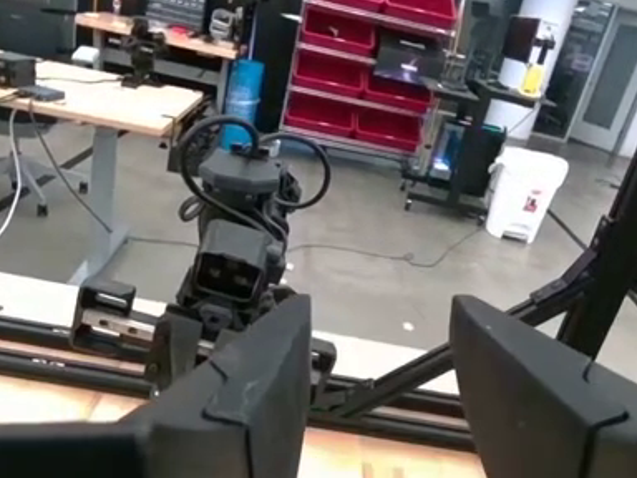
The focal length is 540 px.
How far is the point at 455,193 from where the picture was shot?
4095 mm

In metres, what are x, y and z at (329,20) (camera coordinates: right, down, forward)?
(0.091, -1.771, 4.321)

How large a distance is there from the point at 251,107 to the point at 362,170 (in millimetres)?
1119

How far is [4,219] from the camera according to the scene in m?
2.606

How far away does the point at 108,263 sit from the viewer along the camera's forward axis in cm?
245.7

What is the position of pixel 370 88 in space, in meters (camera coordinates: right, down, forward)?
(0.435, -1.241, 4.407)

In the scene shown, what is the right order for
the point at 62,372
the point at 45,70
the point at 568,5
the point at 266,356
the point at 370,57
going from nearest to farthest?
1. the point at 266,356
2. the point at 62,372
3. the point at 45,70
4. the point at 370,57
5. the point at 568,5

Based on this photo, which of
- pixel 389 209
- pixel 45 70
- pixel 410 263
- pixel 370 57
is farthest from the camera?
pixel 370 57

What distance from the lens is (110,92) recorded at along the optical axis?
6.967 feet

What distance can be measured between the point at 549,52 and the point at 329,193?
1.864m

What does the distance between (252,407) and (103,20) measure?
477.8 cm

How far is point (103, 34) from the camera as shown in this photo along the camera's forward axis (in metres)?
4.122

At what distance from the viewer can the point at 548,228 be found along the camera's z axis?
4324mm

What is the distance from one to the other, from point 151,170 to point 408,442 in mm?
3346

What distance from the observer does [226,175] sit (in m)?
0.404

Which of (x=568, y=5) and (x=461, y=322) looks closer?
(x=461, y=322)

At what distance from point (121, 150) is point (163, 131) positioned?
2.189 m

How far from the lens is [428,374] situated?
0.561m

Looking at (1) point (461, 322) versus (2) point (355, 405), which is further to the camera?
(2) point (355, 405)

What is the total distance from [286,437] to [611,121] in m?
6.227

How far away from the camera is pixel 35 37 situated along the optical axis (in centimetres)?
273.9

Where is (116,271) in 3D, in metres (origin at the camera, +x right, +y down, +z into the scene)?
(-0.887, 0.142, 2.399)

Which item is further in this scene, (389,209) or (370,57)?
(370,57)
